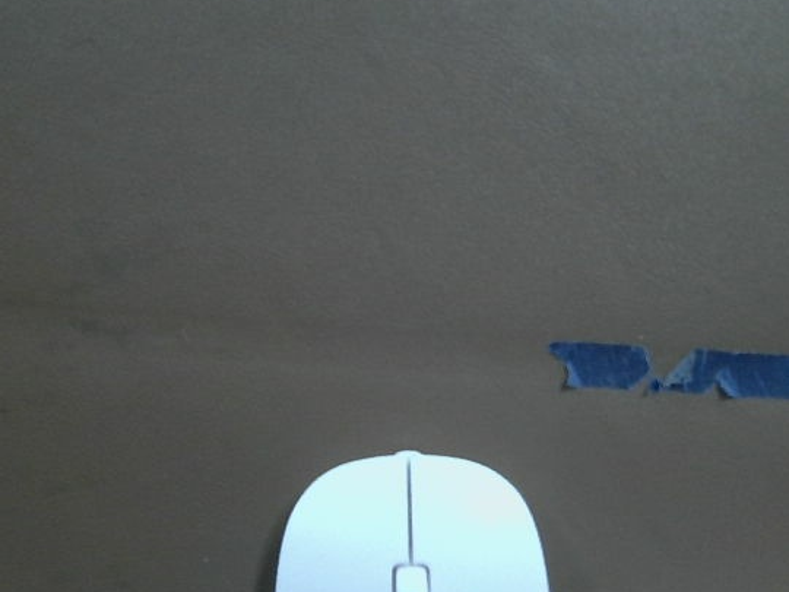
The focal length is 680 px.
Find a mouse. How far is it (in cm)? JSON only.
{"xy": [412, 573], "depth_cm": 13.6}
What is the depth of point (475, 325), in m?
0.15
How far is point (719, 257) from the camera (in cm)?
14.7
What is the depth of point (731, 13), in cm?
14.3
